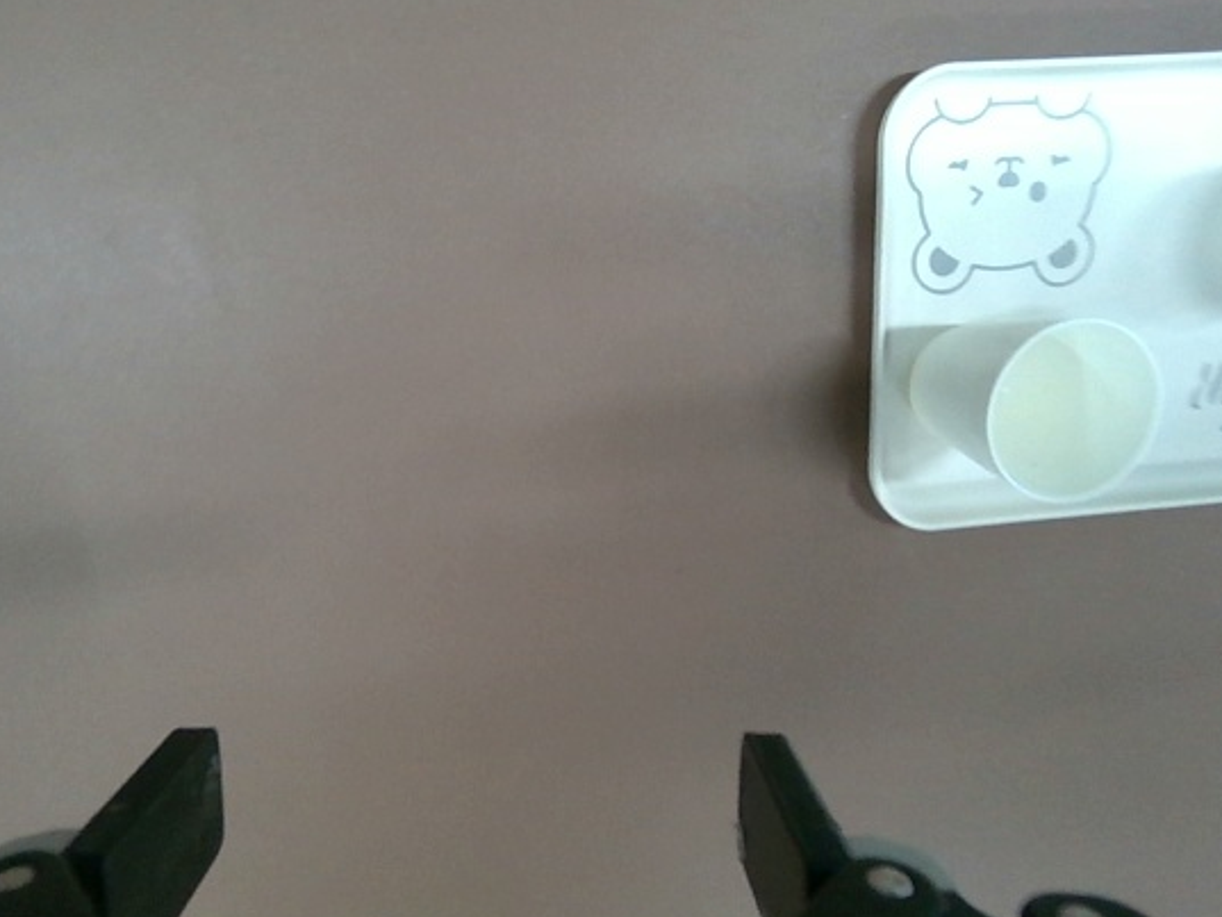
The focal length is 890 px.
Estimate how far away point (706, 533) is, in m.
0.445
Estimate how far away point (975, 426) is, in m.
0.367
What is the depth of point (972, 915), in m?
0.106
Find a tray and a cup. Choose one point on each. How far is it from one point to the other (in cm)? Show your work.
Tray: at (1066, 187), depth: about 42.2 cm
Cup: at (1086, 424), depth: about 37.4 cm
Difference in the image plane: about 11.7 cm
Depth difference = 42.2 - 37.4 = 4.8 cm
Total distance = sqrt(difference in the image plane^2 + depth difference^2) = sqrt(11.7^2 + 4.8^2) = 12.6 cm
